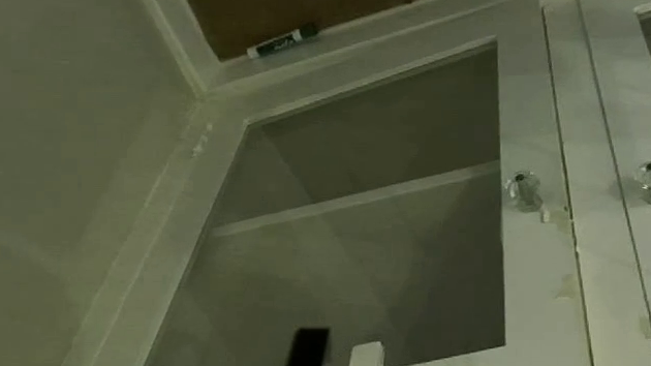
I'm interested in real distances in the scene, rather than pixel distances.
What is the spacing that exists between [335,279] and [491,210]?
0.220 meters

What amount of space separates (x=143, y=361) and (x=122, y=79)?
1.397ft

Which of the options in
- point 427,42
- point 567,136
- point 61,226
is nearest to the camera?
point 567,136

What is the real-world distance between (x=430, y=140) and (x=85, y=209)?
0.428 meters

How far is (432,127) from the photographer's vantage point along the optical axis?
39.13 inches

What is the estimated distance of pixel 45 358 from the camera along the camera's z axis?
762 mm

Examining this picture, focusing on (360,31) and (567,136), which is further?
(360,31)

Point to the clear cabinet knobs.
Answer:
(525, 190)

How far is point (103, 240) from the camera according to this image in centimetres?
89.7

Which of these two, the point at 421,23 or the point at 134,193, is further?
the point at 421,23

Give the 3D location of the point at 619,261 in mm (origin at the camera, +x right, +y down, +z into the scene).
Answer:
(235, 62, 586)

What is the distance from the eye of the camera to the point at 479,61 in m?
0.972

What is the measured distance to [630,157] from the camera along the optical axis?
0.683 m

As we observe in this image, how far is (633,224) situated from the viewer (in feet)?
2.008

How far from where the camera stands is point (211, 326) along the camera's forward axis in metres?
0.813

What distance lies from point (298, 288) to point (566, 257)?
0.418 meters

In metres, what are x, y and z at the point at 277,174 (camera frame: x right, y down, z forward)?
(-0.063, -0.011, 1.037)

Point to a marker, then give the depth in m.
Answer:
(282,39), 1.167 m

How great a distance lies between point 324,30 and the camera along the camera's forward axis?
45.60 inches
